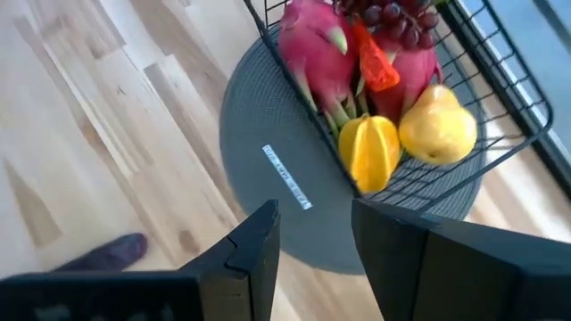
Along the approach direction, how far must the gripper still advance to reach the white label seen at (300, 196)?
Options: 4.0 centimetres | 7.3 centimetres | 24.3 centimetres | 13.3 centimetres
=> 24.3 centimetres
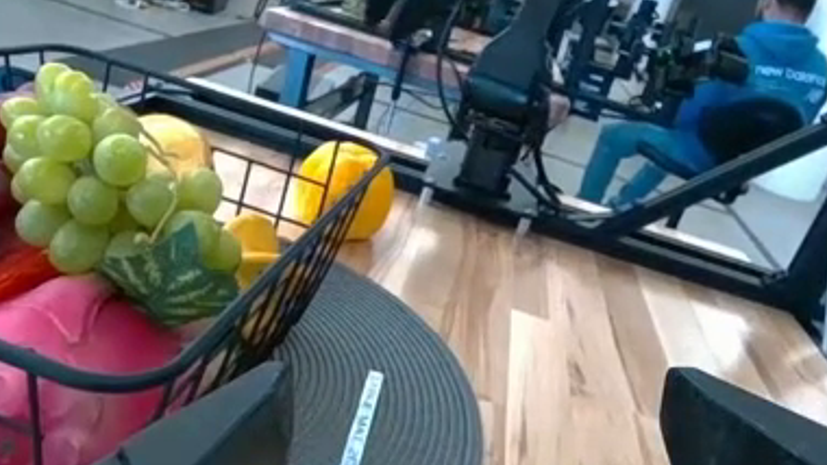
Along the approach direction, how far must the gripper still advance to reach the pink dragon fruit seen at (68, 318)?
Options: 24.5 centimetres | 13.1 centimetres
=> 13.1 centimetres
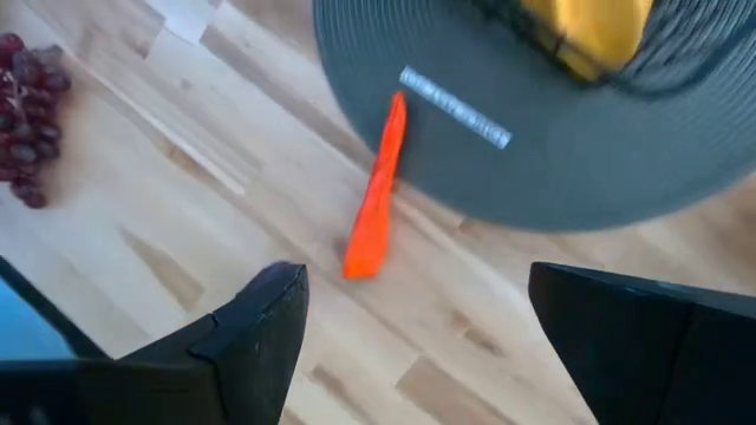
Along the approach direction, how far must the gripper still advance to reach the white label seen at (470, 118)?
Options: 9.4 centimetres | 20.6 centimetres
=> 20.6 centimetres
